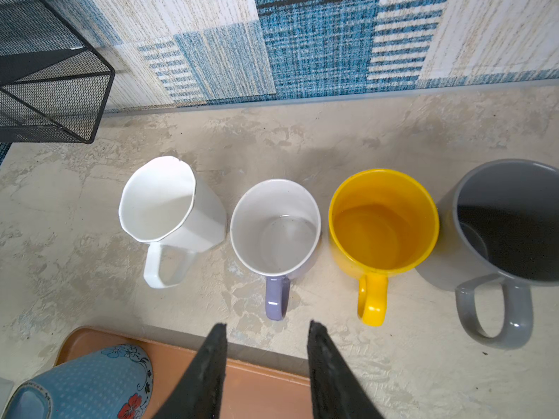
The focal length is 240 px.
Operator: A person faces the camera. To push the yellow mug at (383, 216) toward the grey mug at (524, 223), which way should they slide it, their left or right?
Robot: left
Operator: Scanning the photo from top to bottom, which of the white mug at (154, 201) or the blue flowered mug at (102, 384) would you reach first?
Robot: the white mug
Operator: If the image were flipped left-to-right, on which side of the blue flowered mug at (102, 384) would the grey mug at (524, 223) be, left or right?
Robot: left
Operator: Which is nearer the left edge of the frame, the yellow mug at (383, 216) or the white mug at (154, 201)?
Robot: the white mug
Operator: Suppose the blue flowered mug at (102, 384) moved straight down the image without any sideways drift. Would it end up in the right half of the frame?
Robot: no
